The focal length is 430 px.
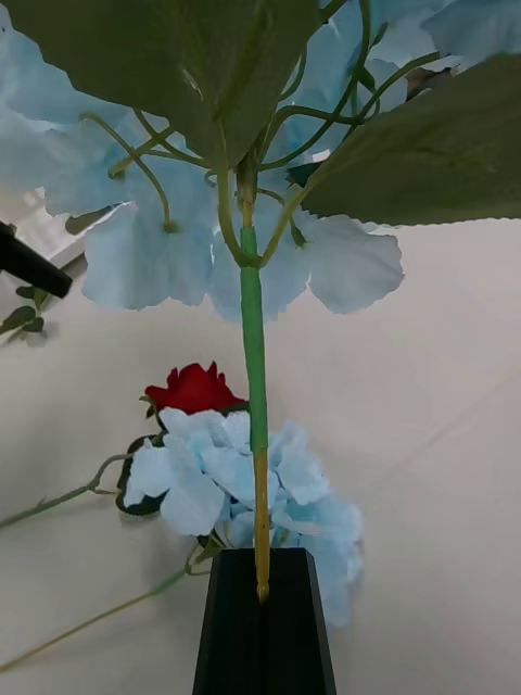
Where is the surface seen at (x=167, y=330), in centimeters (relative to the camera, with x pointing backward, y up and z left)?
(-48.3, 2.1, 9.9)

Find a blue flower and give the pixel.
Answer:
[249, 477]

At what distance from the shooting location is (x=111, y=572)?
0.335m

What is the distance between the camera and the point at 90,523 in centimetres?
36.8

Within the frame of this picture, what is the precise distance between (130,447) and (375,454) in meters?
0.208

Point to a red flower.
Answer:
(194, 388)

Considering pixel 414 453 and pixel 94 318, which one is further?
pixel 94 318

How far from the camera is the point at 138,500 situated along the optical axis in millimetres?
282

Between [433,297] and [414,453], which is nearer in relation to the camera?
[414,453]

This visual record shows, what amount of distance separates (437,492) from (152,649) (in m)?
0.226

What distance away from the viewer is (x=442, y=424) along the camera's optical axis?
1.052ft

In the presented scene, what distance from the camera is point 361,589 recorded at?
10.79 inches

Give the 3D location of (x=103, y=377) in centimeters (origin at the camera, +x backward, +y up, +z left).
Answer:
(-47.2, -3.1, 16.8)

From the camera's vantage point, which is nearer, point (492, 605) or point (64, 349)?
point (492, 605)

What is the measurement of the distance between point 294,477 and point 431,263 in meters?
0.273

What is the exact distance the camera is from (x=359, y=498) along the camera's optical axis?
1.010 ft

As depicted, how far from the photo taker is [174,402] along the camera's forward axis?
0.336 m

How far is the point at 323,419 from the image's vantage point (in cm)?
35.5

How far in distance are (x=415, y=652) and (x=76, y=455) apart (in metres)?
0.328
